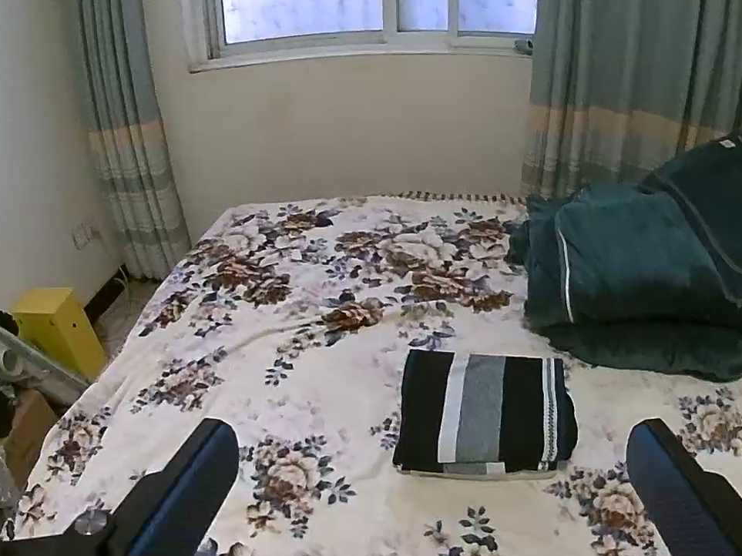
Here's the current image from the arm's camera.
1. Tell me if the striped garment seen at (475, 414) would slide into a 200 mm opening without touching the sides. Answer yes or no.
No.
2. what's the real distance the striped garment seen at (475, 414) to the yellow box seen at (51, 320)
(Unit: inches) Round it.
Approximately 57 in.
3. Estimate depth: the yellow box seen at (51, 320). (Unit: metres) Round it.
Approximately 1.22 m.
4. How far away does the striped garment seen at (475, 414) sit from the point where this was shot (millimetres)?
Approximately 725 mm.
